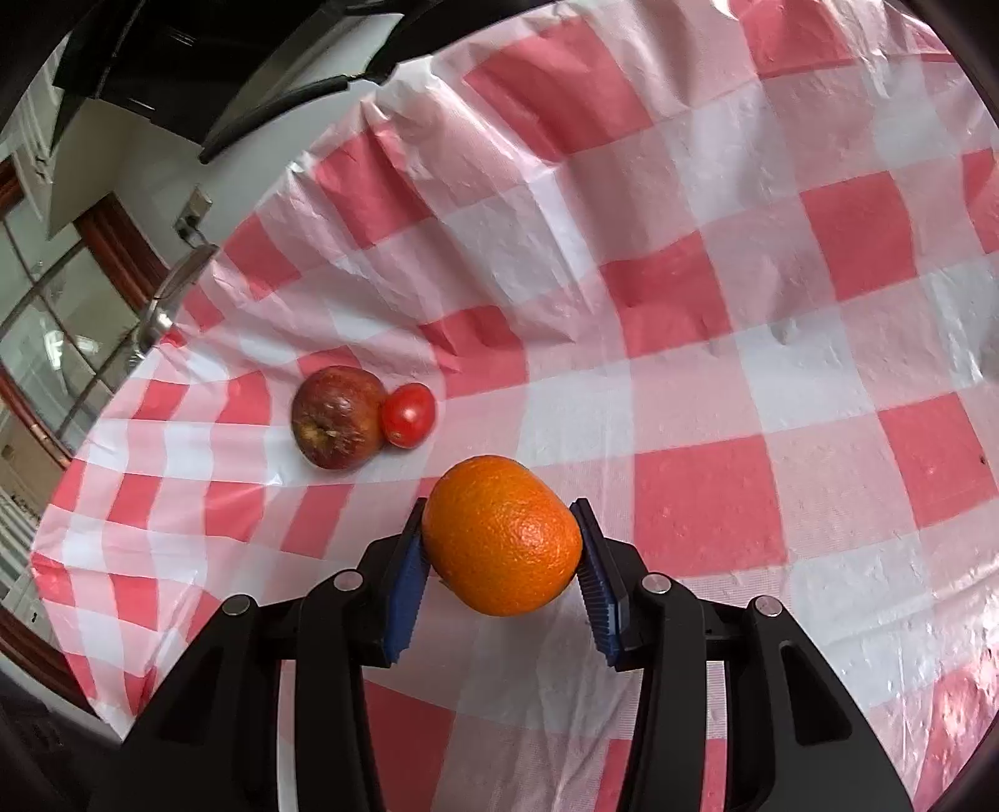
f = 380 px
If the camera fired its flash, would the orange at (501, 539) catch less of that light than the tomato at (407, 413)? no
Treating the image as a 2D array with row 0 at the bottom, is the orange at (501, 539) in a lower-numbered row than the tomato at (407, 413)? yes
